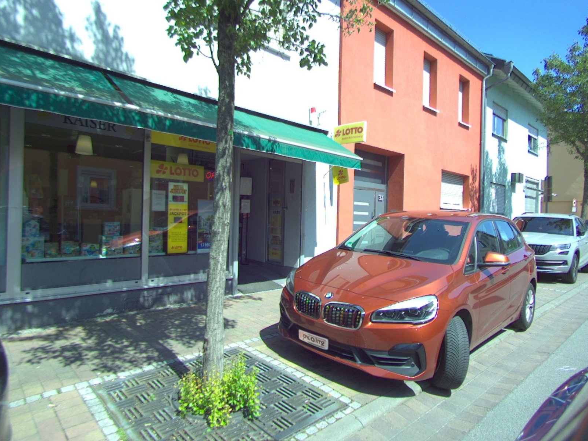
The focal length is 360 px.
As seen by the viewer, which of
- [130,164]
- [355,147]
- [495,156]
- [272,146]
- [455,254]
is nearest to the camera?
[455,254]

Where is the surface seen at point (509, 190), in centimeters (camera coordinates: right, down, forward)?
(931, -124, 1658)

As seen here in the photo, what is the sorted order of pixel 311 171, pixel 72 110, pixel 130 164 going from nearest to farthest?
pixel 72 110
pixel 311 171
pixel 130 164

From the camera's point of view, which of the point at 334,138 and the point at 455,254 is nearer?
the point at 455,254

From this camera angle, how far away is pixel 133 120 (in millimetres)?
3839

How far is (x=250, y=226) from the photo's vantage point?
8836 millimetres

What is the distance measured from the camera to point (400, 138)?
1019 cm

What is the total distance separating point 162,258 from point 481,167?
41.6 feet

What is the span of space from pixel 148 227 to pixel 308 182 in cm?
339

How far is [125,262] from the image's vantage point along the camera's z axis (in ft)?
16.6

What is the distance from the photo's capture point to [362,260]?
401cm

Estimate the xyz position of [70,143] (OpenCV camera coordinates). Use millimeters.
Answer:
(-5211, -1730, 8144)

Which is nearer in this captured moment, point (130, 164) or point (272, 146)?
point (272, 146)

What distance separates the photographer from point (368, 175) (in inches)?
401

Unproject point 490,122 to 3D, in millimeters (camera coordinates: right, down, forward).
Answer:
(7690, -3697, 14934)

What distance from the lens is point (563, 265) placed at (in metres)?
9.06

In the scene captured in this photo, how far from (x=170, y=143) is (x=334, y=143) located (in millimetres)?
3299

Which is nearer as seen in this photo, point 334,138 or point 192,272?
point 192,272

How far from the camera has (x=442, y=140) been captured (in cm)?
1197

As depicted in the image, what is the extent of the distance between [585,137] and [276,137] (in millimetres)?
12423

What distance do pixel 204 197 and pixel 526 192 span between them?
55.8ft

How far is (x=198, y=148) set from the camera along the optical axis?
5.89 metres

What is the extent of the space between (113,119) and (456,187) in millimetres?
12191
